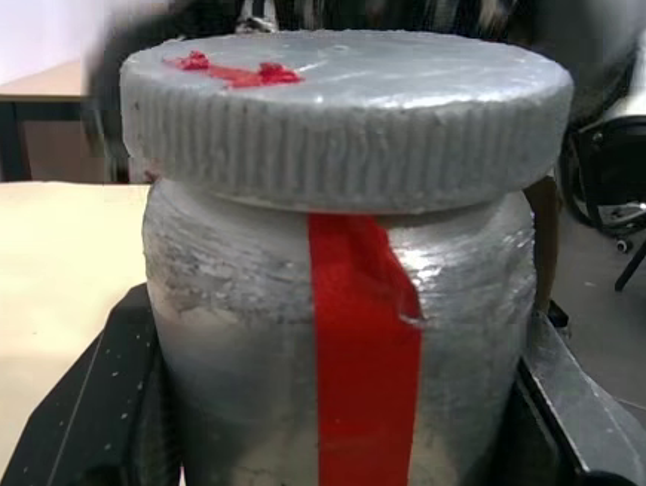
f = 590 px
depth at the spot at <631, 192> - 31.9 centimeters.
the spot at <461, 363> camera distance - 6.0 centimeters.
sensor-to-jar near <346, 387> distance - 5.8 centimeters.
depth to the spot at <268, 354> - 5.8 centimeters.
the spot at <351, 64> range from camera - 6.5 centimeters.
distance from camera to the spot at <183, 289> - 6.0 centimeters.
